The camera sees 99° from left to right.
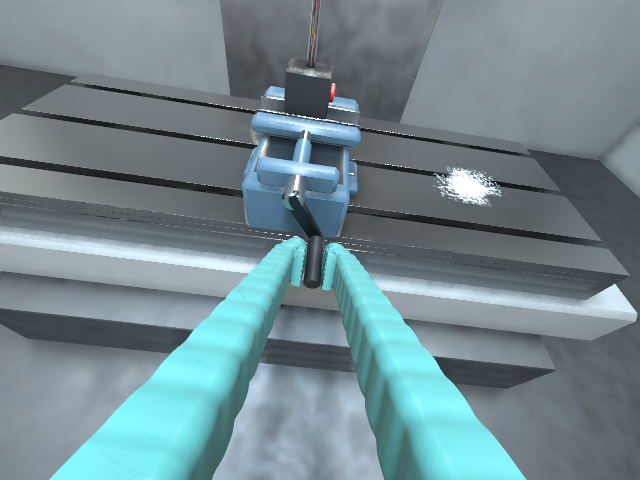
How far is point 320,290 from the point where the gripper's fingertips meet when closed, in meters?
0.158

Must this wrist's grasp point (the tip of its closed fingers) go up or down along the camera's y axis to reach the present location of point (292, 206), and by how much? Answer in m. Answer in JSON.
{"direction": "up", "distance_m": 0.059}

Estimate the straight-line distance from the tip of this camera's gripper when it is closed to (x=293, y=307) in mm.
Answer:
230

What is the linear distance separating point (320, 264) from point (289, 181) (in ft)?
0.304

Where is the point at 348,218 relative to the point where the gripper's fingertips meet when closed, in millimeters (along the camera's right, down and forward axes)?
(49, -57, 101)

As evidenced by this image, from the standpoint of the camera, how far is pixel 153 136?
1.550 feet

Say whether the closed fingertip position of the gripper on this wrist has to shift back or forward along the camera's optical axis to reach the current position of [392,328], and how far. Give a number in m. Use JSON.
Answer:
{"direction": "back", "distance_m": 0.176}

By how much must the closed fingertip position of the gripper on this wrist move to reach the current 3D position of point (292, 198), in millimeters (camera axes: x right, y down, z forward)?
(-20, -66, -30)

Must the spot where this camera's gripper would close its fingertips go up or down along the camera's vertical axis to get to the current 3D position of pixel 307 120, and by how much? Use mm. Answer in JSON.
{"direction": "up", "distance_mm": 190}

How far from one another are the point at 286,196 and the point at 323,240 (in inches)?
2.85

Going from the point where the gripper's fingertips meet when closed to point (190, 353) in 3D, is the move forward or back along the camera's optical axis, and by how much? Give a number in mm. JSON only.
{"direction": "back", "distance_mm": 216}

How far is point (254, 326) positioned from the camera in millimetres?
115

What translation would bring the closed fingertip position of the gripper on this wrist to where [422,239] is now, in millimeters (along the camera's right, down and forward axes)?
(155, -26, 93)

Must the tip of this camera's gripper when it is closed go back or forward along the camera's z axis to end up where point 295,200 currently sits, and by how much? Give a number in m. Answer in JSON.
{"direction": "back", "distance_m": 0.028}

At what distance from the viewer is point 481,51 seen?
1.092 meters

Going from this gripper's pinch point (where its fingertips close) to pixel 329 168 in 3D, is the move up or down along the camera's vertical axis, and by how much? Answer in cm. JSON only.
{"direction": "up", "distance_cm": 10.3}

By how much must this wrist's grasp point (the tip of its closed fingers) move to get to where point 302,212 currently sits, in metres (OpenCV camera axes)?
(-0.011, -0.054, -0.017)

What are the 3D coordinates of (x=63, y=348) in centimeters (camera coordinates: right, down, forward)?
(-50.4, 21.3, 53.7)

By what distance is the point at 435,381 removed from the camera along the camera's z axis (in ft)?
0.297
